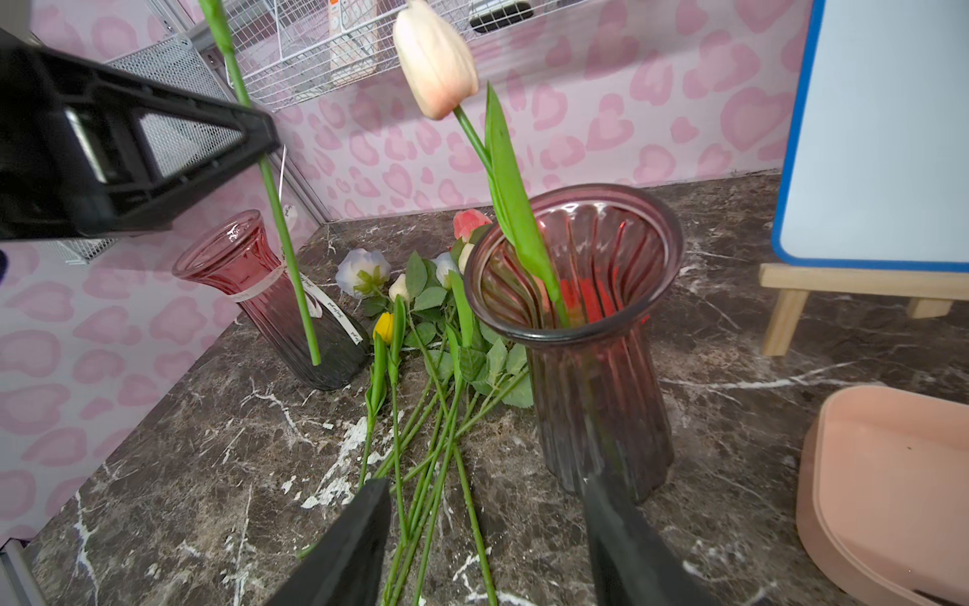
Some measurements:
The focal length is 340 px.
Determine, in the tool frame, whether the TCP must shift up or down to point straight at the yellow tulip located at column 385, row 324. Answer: down
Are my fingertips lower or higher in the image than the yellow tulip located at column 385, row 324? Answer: lower
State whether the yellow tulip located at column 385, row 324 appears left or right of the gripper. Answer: left
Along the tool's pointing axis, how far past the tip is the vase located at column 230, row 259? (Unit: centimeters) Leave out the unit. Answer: 25.5
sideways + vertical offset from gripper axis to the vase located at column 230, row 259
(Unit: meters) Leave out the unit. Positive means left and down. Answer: (0.252, 0.026)
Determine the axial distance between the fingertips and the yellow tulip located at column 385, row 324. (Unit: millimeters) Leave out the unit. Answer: 354
